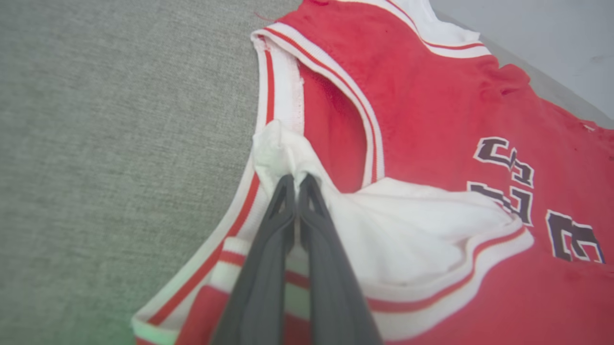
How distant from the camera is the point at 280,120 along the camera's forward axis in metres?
0.12

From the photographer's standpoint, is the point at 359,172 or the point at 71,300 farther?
the point at 359,172

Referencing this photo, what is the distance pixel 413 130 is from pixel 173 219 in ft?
0.45

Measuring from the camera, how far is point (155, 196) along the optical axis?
3.50 inches

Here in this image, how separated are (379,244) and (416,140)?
0.08 metres

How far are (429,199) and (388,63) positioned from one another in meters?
0.09

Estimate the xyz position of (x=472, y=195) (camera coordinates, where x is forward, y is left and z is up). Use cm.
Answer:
(12.8, -9.3, -1.8)

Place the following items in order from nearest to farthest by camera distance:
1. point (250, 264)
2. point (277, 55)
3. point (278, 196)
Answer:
point (250, 264) < point (278, 196) < point (277, 55)

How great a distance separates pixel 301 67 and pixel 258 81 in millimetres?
26

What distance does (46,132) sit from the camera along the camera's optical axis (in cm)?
8.4

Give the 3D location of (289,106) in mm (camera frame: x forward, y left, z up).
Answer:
(122, 9, 30)

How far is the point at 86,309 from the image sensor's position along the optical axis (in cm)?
7.1

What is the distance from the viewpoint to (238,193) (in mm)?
100

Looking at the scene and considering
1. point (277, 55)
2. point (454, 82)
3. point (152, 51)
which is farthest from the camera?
point (454, 82)

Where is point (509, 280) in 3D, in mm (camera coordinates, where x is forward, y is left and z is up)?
(119, -109, -62)

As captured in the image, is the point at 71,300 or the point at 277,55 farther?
the point at 277,55

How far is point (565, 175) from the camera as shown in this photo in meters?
0.19

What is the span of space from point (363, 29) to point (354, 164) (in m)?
0.09

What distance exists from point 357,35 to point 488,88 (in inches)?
4.81

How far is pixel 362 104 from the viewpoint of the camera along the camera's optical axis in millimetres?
131

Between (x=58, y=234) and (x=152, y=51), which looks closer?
(x=58, y=234)

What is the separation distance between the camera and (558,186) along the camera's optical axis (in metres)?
0.18

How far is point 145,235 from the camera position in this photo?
8.3cm
